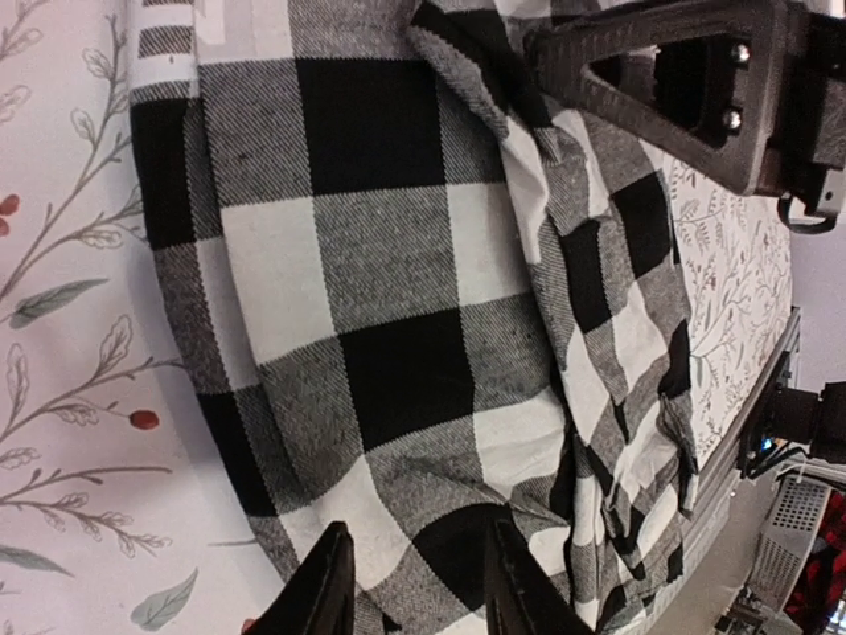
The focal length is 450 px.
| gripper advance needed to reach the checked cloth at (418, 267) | 2.1 inches. |
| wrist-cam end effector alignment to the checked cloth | 0.0 inches to the left / 1.8 inches up. |
